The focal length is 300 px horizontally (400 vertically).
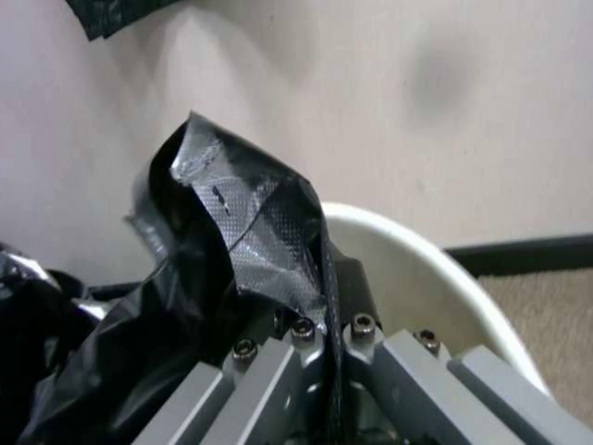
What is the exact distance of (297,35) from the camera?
0.354 m

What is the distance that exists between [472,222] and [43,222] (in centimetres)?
70.2

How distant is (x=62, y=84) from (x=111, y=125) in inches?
2.57

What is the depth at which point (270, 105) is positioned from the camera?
39.4cm

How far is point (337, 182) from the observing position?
0.443 meters

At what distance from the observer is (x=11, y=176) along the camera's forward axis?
460 millimetres

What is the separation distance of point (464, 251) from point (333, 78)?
1.007 feet

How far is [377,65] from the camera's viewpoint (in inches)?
14.30

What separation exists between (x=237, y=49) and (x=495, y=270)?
1.550 feet

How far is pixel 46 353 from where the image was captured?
17.40 inches

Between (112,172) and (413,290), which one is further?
(112,172)

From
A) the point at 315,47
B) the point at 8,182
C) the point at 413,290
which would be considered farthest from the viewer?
the point at 8,182

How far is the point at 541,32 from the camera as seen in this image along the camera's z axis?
1.101 feet

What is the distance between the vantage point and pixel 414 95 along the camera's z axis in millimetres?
377

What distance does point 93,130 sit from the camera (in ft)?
1.375

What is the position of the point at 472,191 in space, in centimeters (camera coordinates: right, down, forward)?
(25.7, -3.5, 43.6)

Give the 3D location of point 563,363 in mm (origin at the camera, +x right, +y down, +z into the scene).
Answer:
(352, 139, 392)

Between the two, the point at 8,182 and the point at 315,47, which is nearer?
the point at 315,47

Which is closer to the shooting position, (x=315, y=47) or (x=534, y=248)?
(x=315, y=47)

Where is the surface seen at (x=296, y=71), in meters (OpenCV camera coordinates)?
(0.000, -0.142, 0.373)

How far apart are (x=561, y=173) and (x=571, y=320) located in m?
0.158

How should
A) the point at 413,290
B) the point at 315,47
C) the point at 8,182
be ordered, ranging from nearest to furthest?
the point at 413,290, the point at 315,47, the point at 8,182

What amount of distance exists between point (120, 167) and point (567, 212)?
67.1cm
